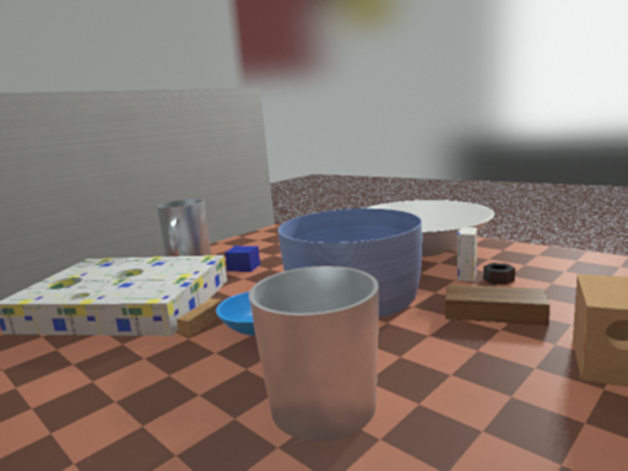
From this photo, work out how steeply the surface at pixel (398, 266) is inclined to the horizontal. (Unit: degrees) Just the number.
87

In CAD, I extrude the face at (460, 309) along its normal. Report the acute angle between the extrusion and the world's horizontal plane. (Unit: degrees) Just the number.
0

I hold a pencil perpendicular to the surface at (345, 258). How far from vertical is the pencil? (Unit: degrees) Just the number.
89

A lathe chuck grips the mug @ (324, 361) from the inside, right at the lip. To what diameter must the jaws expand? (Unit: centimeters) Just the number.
8.6

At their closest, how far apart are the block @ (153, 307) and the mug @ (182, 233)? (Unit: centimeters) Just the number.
2.4

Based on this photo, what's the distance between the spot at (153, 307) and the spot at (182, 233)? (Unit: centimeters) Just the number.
23.5

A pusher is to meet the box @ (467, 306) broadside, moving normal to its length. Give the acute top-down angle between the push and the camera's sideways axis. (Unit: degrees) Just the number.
71

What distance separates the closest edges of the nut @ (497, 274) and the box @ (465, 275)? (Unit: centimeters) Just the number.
0.9

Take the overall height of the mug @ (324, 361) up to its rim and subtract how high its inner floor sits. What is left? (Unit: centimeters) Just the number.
9.0

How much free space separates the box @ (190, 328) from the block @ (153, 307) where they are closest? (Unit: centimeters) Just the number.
0.7

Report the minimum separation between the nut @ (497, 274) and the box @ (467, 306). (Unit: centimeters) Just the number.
6.2

